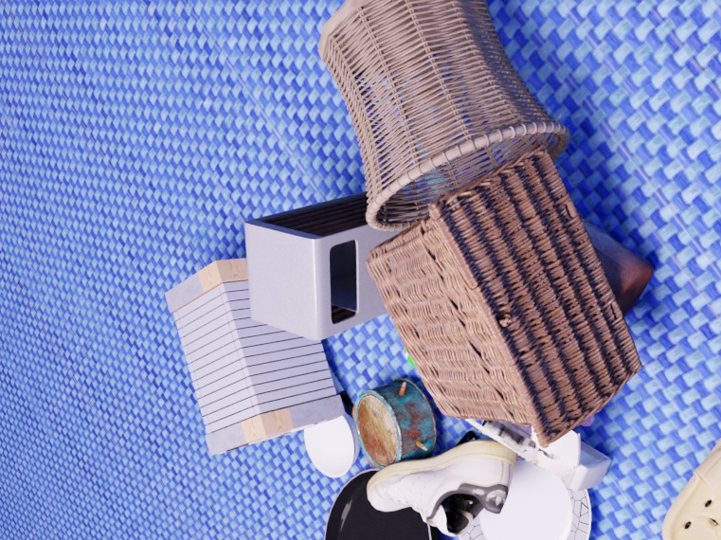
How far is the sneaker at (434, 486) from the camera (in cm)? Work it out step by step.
Opposite edges: (367, 499), (516, 454)
Physical size across the view ≈ 19.6 cm
Size in pixels = √((516 - 367)² + (499 - 454)²) = 156 px
Focal length ≈ 870 px
Depth = focal length × physical size / size in pixels = 870 × 19.6 / 156 = 109.3 cm
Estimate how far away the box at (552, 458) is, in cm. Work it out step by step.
Opposite edges: (476, 419), (588, 488)
Physical size across the view ≈ 15.2 cm
Size in pixels = √((588 - 476)² + (488 - 419)²) = 132 px
Depth = focal length × physical size / size in pixels = 870 × 15.2 / 132 = 100.2 cm
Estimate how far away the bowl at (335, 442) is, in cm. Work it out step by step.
Opposite edges: (322, 421), (341, 477)
Physical size across the view ≈ 8.8 cm
Size in pixels = √((341 - 322)² + (477 - 421)²) = 59 px
Depth = focal length × physical size / size in pixels = 870 × 8.8 / 59 = 129.8 cm
